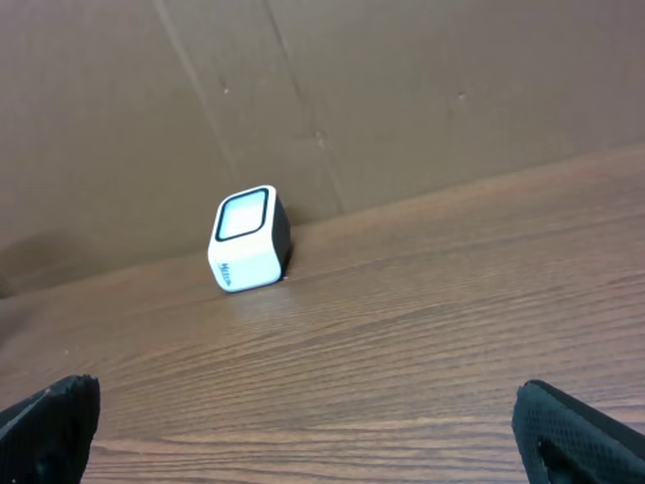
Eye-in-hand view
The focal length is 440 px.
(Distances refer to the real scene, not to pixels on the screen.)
point-to-point distance the spot at (237,221)–the spot at (100,311) = 0.28 metres
the spot at (237,221) distance from viewpoint = 0.56 metres
the spot at (156,112) distance from viewpoint = 0.63 metres
measured distance the spot at (110,89) to the spot at (454,257) = 0.54 metres
the spot at (100,311) vs the spot at (513,156) farther = The spot at (100,311)
estimated depth of the spot at (454,257) = 0.45 metres
range to the spot at (518,340) = 0.33 metres
